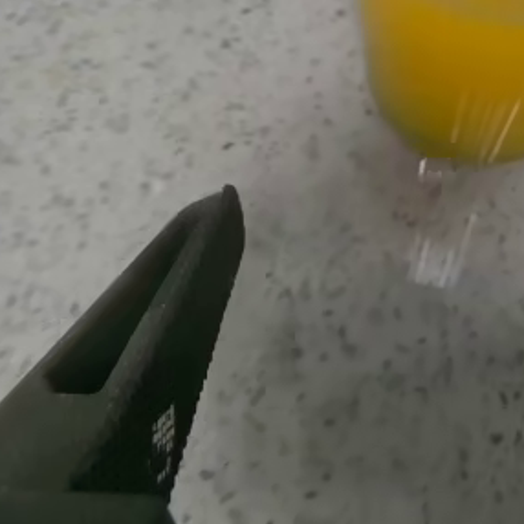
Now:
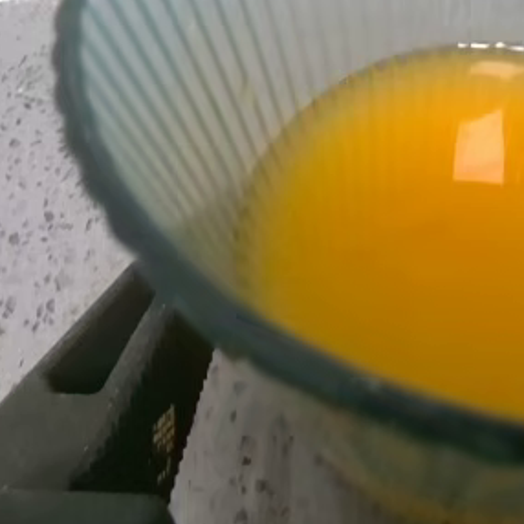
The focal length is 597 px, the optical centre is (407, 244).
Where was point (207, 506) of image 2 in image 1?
[290, 129]
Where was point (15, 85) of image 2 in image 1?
out of view
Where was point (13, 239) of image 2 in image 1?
out of view
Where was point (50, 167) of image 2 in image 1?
out of view
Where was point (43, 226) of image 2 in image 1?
out of view
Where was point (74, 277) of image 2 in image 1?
out of view
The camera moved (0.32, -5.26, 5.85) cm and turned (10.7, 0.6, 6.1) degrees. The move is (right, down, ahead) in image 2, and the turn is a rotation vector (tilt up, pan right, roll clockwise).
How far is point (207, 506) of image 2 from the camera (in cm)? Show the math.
Same point in image 1: (290, 129)
Lens distortion: small
With the camera's turn undone = (290, 129) rotated by (-10.7, -0.6, -6.1) degrees = (280, 255)
Parallax in y = 255 - 506 = -251 px
Pixels from centre = 255 - 244 = 11 px
Depth = (focal length · move down - pixels from centre · move ahead) / parallax = (597 · (-5.26) - 11 · 5.85) / (-251) = (-3140.22 - 64.35) / (-251) = -3204.57 / (-251) = 12.8 cm
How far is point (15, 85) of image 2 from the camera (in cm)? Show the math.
Same point in image 1: out of view, so can't triangulate
Depth ≈ 19.1 cm
